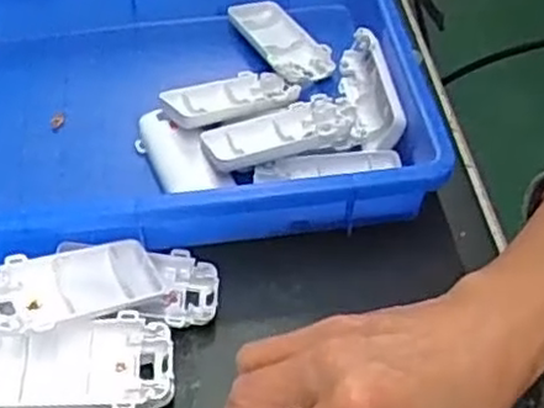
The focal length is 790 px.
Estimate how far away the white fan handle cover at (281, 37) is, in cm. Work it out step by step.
Edge pixels: (237, 5), (325, 79)
Physical size ≈ 8.7 cm
Apparent size = √((325 - 237)² + (79 - 5)²) = 115 px
Depth = focal length × physical size / apparent size = 790 × 8.7 / 115 = 59.8 cm
